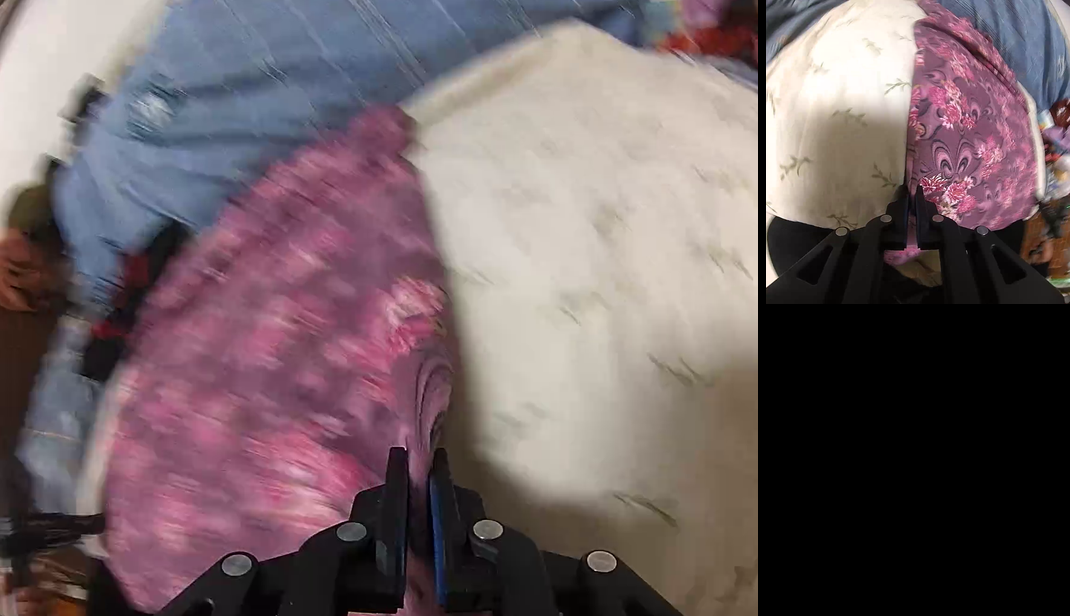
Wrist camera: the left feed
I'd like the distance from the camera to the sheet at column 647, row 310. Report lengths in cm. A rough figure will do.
About 11 cm

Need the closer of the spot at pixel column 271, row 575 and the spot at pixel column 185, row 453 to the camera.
The spot at pixel column 271, row 575

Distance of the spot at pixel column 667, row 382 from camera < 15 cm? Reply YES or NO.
YES

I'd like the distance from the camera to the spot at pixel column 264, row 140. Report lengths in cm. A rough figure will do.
About 49 cm

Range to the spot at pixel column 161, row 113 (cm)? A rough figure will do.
About 50 cm

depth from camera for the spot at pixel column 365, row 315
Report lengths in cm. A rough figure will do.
About 19 cm

